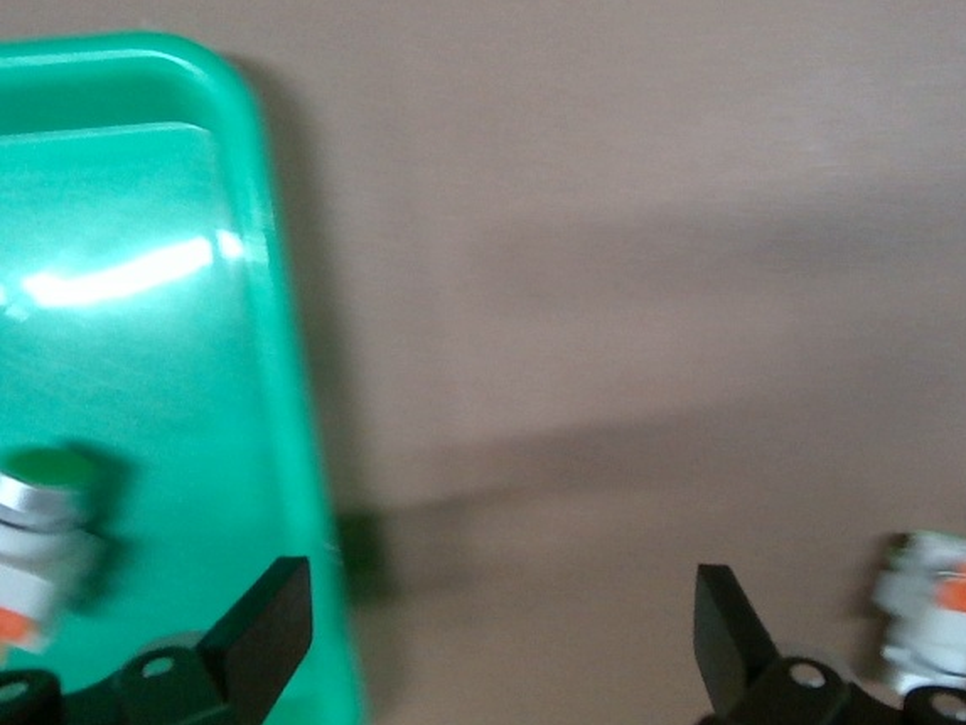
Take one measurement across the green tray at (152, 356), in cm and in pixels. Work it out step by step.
Actual span ≈ 20.3 cm
Edges: (160, 34), (184, 630)
Apparent span = sqrt((184 - 160)^2 + (630 - 34)^2) = 596 px
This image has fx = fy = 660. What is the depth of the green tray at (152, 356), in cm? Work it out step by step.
Distance = focal length * actual span / apparent span = 660 * 20.3 / 596 = 22.5 cm
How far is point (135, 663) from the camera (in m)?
0.103
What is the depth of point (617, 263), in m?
0.236
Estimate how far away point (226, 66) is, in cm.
19.0
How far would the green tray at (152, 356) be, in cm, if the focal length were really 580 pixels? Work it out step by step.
Distance = focal length * actual span / apparent span = 580 * 20.3 / 596 = 19.8 cm
